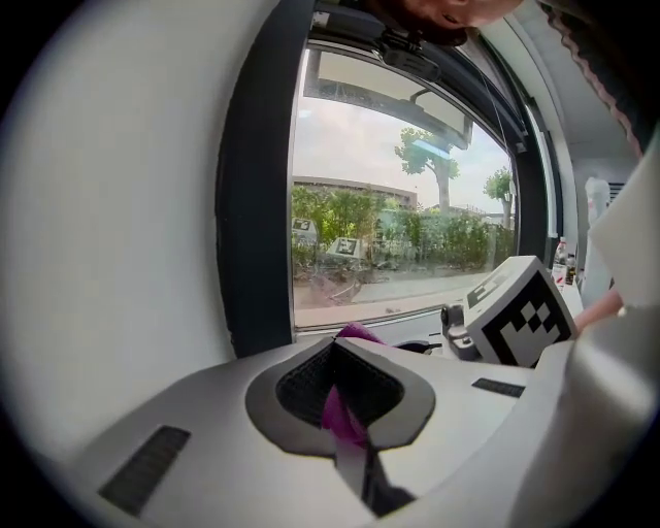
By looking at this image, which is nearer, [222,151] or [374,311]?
[222,151]

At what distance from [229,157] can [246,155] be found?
1.1cm

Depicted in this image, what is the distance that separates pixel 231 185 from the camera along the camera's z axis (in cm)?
7.4

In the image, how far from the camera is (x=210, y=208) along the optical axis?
7.1 cm

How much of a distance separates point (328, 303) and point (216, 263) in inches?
7.83

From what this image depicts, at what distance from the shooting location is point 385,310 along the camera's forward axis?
0.276m

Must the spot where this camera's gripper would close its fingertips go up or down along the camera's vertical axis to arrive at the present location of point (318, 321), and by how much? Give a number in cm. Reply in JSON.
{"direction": "down", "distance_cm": 4.1}

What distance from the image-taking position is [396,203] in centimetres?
27.0

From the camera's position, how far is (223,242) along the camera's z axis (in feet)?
0.255

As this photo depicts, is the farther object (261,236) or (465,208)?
(465,208)

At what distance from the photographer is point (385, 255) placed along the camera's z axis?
276 millimetres

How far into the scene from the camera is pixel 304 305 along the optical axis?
0.245 metres

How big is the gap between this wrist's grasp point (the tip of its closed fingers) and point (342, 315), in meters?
0.152

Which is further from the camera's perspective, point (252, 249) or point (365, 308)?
point (365, 308)

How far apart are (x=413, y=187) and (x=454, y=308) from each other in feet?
0.828

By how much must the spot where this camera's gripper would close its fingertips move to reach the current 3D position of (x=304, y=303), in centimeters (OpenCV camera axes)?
(-5.1, 1.3, 13.5)

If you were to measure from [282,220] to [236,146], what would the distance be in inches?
2.09

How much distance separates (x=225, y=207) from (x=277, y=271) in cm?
4.8

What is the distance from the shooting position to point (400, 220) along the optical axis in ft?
0.906

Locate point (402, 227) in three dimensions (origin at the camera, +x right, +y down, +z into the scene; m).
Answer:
(0.136, -0.068, 0.279)

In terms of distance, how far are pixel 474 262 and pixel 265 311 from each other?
51.6 cm

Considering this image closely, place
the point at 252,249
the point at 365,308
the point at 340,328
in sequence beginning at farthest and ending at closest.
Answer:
the point at 365,308 → the point at 340,328 → the point at 252,249

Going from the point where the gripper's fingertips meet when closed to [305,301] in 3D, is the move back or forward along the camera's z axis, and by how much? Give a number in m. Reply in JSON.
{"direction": "forward", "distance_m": 0.136}

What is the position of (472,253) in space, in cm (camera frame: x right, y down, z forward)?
(38.8, -2.7, 34.2)

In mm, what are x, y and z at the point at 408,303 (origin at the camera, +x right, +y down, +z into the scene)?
(158, 84, 294)

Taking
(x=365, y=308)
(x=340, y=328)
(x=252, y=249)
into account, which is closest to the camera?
(x=252, y=249)

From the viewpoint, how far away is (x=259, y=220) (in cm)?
8.1
